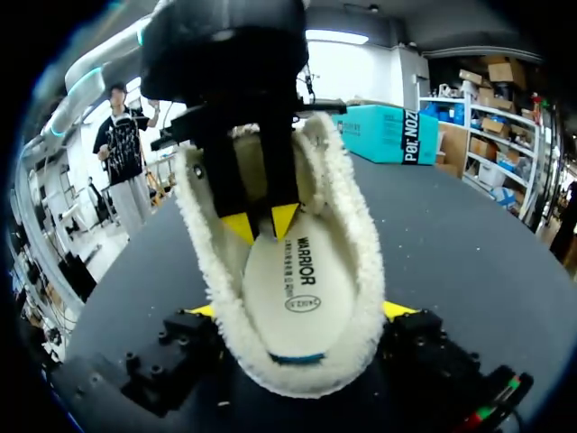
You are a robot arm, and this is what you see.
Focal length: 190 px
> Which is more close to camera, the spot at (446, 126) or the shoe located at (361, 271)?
The shoe located at (361, 271).
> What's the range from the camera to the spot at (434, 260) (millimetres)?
135 millimetres.
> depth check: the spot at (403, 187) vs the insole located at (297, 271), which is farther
The spot at (403, 187).
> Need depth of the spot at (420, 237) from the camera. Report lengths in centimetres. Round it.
16 centimetres.
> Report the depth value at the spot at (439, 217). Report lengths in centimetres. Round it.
19 centimetres.
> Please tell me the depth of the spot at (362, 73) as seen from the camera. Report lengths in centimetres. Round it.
256 centimetres.
